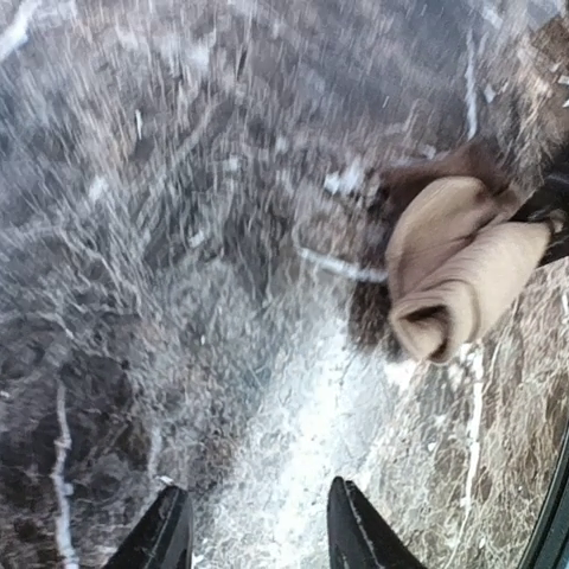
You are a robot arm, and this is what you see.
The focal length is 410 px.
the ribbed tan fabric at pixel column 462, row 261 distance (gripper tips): 96 mm.
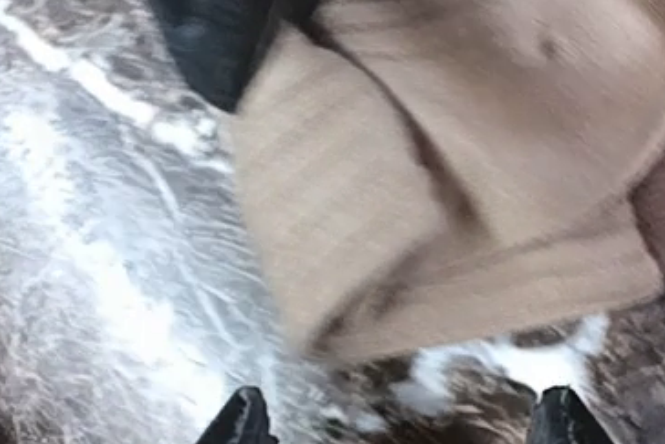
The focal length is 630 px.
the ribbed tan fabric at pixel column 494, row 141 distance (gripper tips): 56 mm.
